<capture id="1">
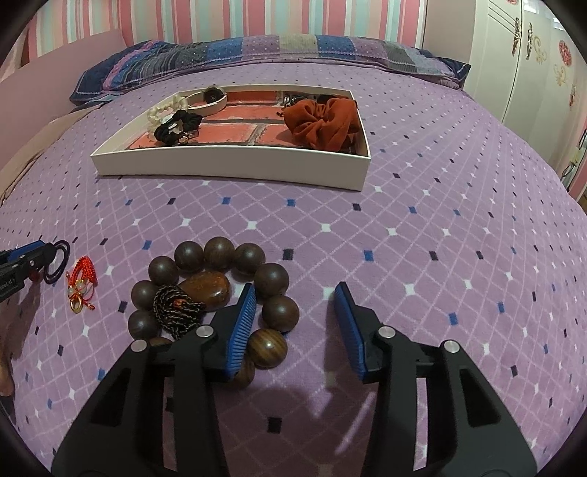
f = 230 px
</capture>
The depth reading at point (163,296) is one hundred one millimetres.
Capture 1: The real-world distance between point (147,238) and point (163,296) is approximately seventy-three millimetres.
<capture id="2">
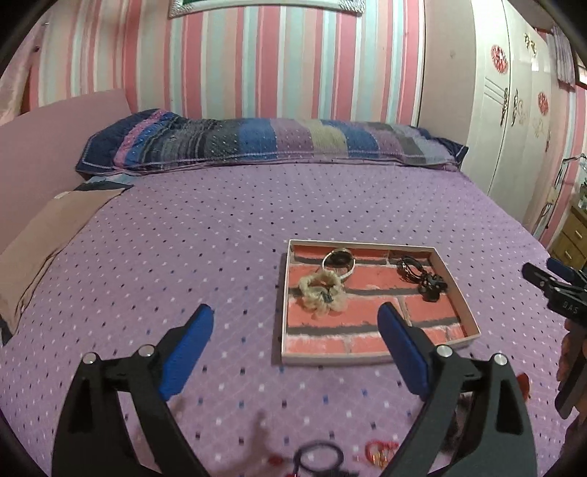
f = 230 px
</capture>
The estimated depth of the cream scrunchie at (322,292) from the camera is three hundred fifty-four millimetres.
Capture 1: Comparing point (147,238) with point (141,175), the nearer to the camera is point (147,238).
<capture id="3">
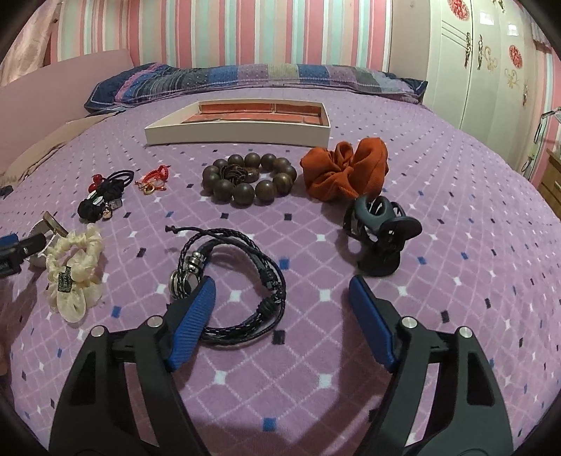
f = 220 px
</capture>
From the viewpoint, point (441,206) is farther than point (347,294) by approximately seventy-six millimetres.
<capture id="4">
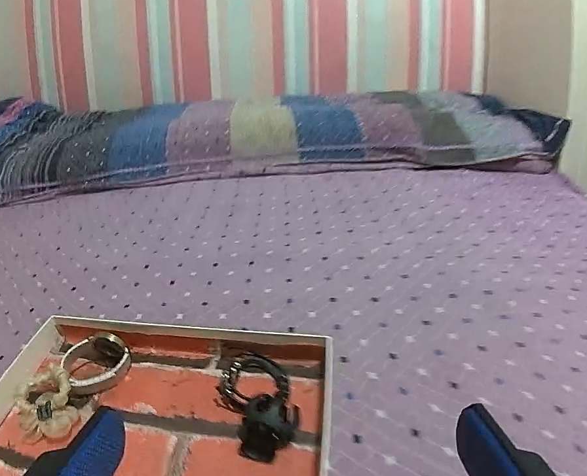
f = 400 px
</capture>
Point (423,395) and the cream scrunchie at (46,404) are three hundred sixty-seven millimetres apart.
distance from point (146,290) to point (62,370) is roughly two hundred eight millimetres
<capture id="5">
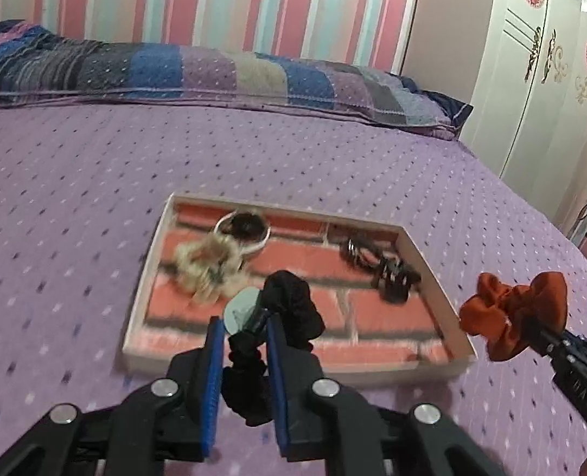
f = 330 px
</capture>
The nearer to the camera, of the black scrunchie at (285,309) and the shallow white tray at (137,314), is the black scrunchie.
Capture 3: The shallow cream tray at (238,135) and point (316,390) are three hundred twenty-seven millimetres apart.
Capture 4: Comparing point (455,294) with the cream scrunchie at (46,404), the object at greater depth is point (455,294).
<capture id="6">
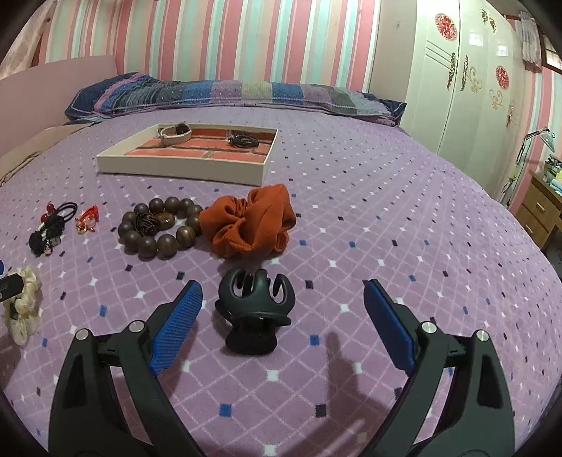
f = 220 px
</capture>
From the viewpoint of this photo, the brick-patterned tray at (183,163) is two hundred eighty-nine millimetres away.
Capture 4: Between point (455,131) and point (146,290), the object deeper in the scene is point (455,131).
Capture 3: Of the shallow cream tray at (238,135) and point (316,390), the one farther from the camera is the shallow cream tray at (238,135).
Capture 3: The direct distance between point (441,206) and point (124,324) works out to three hundred ten millimetres.
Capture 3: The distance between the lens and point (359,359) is ninety-two millimetres.
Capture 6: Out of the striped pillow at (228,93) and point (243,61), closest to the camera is the striped pillow at (228,93).
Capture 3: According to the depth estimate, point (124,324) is ninety-eight millimetres from the camera.
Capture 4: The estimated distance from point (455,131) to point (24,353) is one thousand one hundred seventeen millimetres.
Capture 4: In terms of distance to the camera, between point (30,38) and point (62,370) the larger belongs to point (30,38).
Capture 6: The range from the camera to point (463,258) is two hundred six millimetres.
